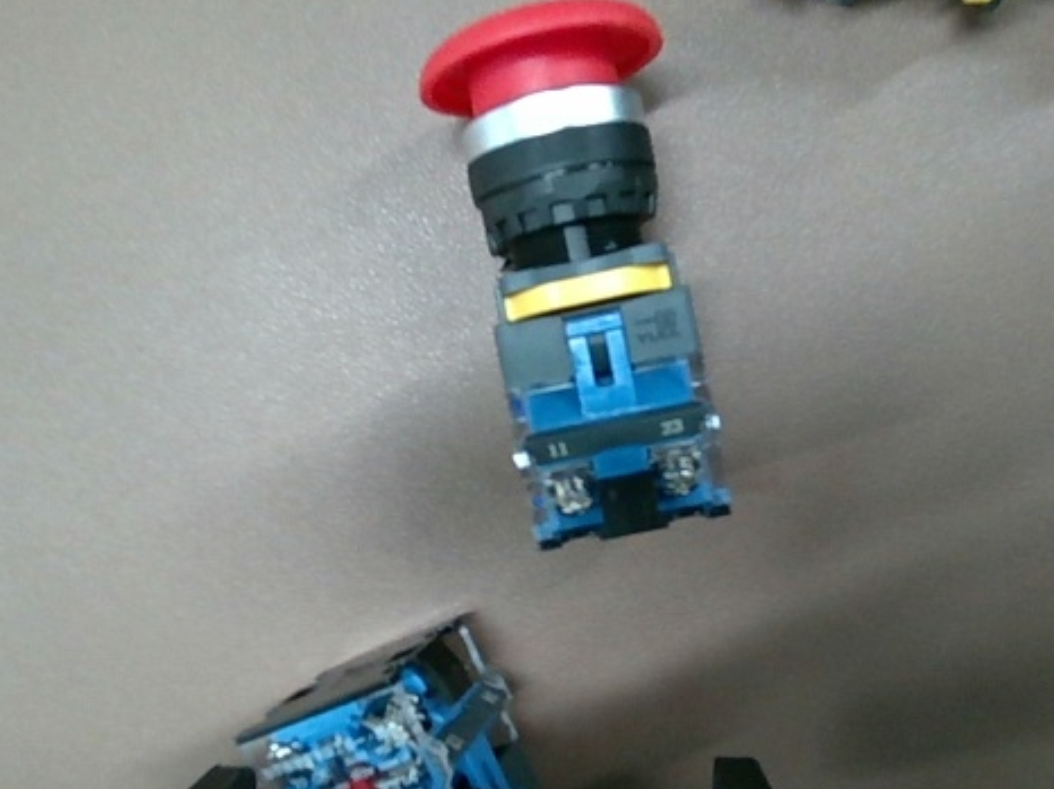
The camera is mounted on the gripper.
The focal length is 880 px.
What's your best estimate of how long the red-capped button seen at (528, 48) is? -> 3.6cm
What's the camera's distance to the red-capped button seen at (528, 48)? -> 12.4cm
